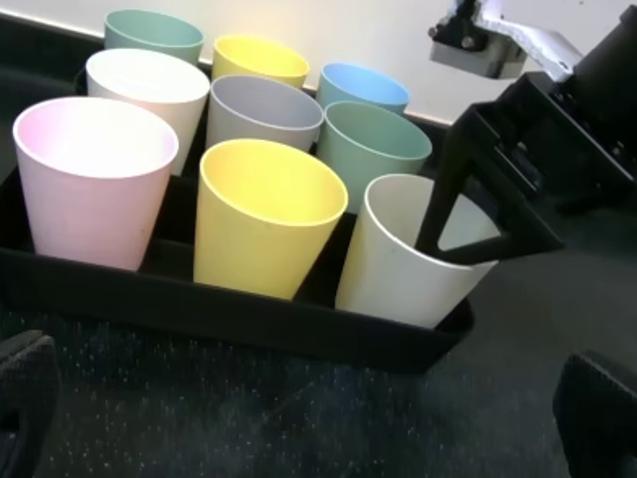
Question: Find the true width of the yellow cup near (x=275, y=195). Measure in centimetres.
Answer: roughly 7.0 centimetres

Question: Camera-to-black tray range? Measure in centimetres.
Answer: roughly 28.6 centimetres

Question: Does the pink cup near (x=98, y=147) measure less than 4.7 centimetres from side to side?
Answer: no

